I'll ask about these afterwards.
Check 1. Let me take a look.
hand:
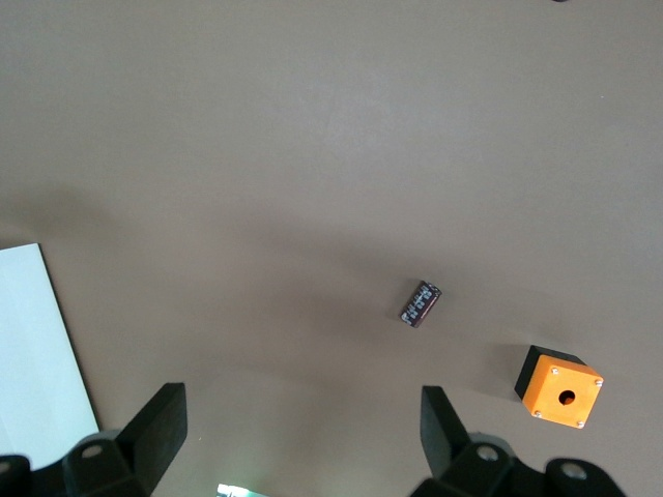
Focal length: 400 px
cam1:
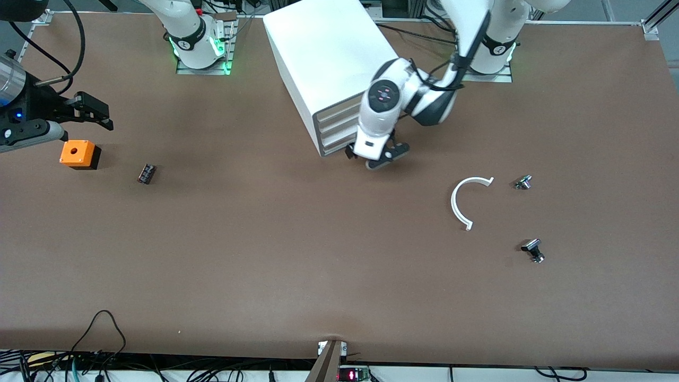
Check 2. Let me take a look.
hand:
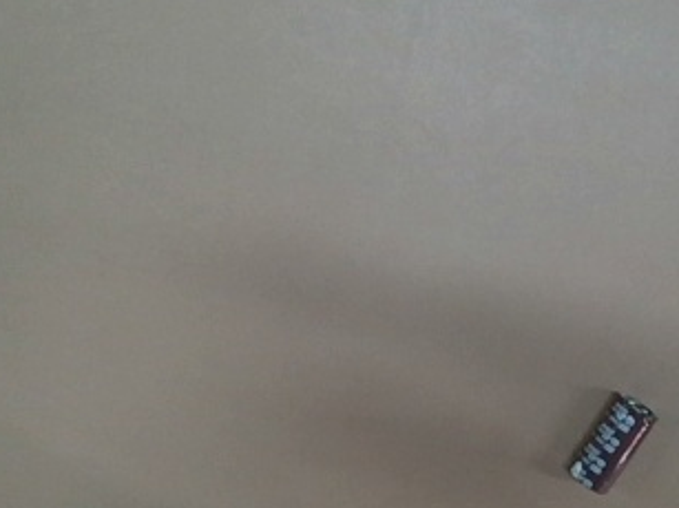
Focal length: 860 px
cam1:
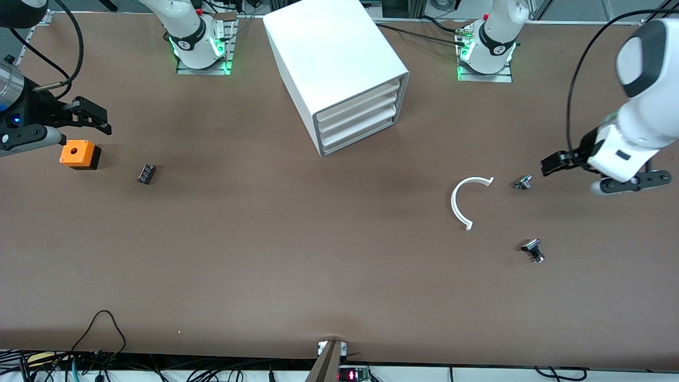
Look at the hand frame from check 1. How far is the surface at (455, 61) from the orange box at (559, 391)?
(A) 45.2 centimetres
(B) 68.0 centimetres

(A)

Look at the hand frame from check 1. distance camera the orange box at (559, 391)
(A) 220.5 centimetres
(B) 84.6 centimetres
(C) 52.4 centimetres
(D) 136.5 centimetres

(C)

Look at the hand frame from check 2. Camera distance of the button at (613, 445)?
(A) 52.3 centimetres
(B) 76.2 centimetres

(A)

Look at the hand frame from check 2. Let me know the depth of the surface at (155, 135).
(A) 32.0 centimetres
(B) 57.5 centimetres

(B)

